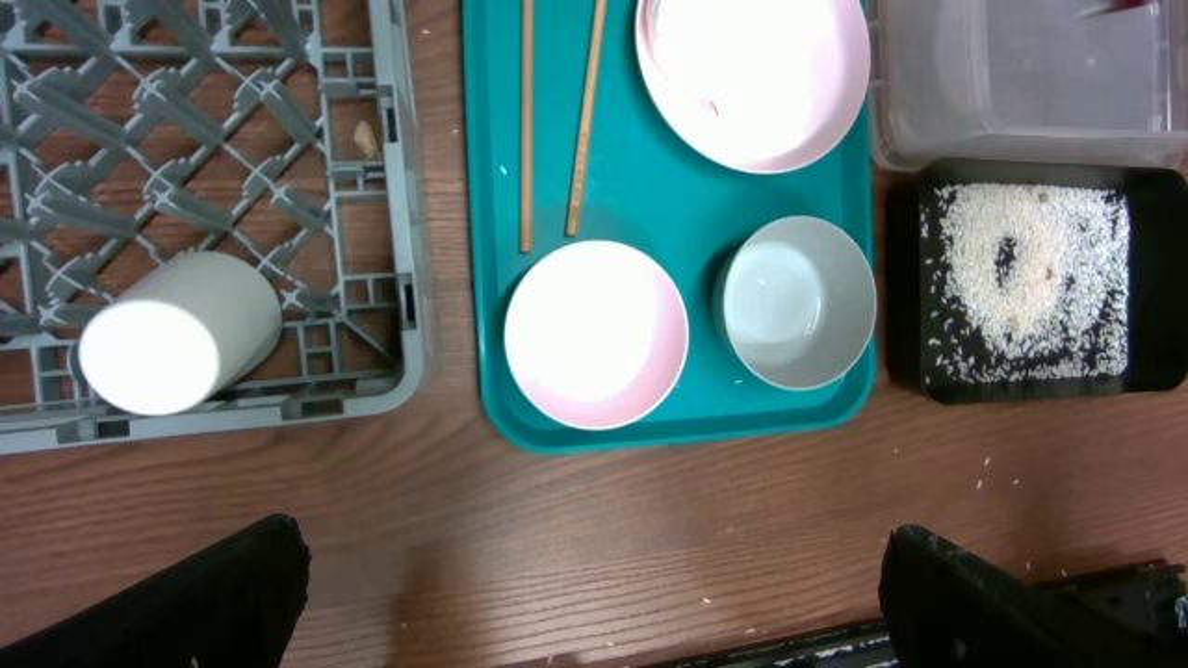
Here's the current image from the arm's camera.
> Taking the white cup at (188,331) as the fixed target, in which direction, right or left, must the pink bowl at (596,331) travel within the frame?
Left.
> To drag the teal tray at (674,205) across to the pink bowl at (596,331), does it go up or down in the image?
Down.
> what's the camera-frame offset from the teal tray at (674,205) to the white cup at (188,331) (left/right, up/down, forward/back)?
Left by 24.2 cm / down by 9.3 cm / back by 17.0 cm.
